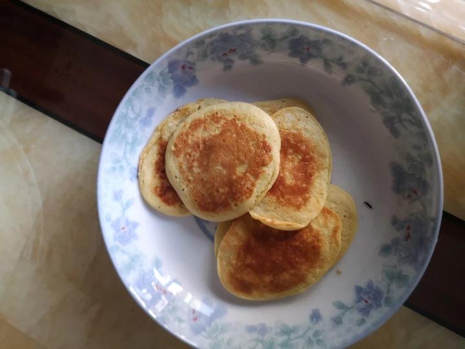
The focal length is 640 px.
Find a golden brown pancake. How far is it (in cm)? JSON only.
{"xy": [276, 256], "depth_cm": 41.2}
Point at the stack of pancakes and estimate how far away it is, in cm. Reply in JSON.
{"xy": [253, 191], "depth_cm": 39.7}
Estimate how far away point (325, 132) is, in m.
0.424
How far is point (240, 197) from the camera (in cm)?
39.9
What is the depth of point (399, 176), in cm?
41.6
